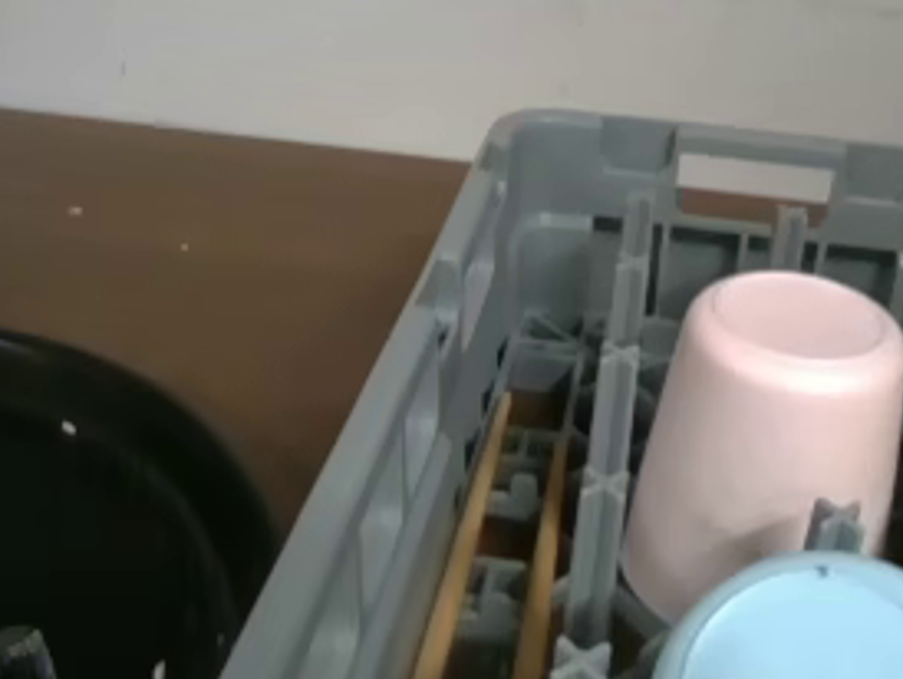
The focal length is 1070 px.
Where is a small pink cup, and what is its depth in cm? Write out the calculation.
Pixel: (786, 383)
Endpoints: (654, 430), (890, 480)
Span in pixels = √((890 − 654)² + (480 − 430)²) = 241 px
Physical span ≈ 6.1 cm
Depth = focal length × physical span ÷ span in pixels = 1070 × 6.1 ÷ 241 = 27.1 cm
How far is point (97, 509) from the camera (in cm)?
34.8
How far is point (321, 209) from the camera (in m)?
0.56
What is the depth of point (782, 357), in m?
0.26
